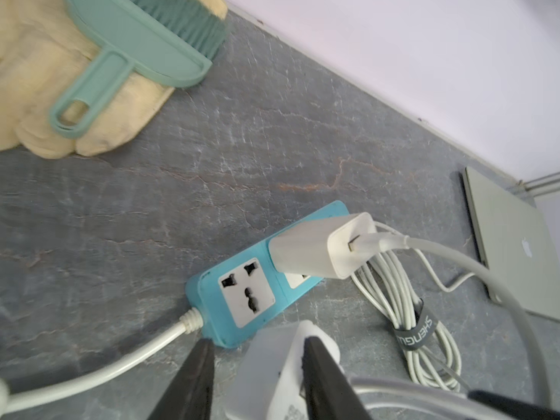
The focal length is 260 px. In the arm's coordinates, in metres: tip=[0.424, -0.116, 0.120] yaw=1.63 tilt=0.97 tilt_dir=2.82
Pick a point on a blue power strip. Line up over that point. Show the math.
Blue power strip: at (209, 298)
Spot straight below the gripper: (183, 339)
Offset right in the picture ≈ 0.006 m
Offset up in the picture ≈ 0.024 m
Picture right, in the arm's axes = (cos(yaw), sin(yaw)) = (cos(1.63), sin(1.63)) = (-0.059, 0.998)
Picture up, in the arm's axes = (-sin(yaw), cos(yaw)) = (-0.998, -0.059)
Move = offset right × picture right + offset up × picture up = 0.006 × (-0.059, 0.998) + 0.024 × (-0.998, -0.059) = (-0.024, 0.005) m
Goal = tip + move = (0.424, -0.116) + (-0.024, 0.005) = (0.400, -0.111) m
Distance to move = √((-0.024)² + 0.005²) = 0.025 m
Already lined up (within 0.02 m)? 0.025 ≥ 0.02, so no
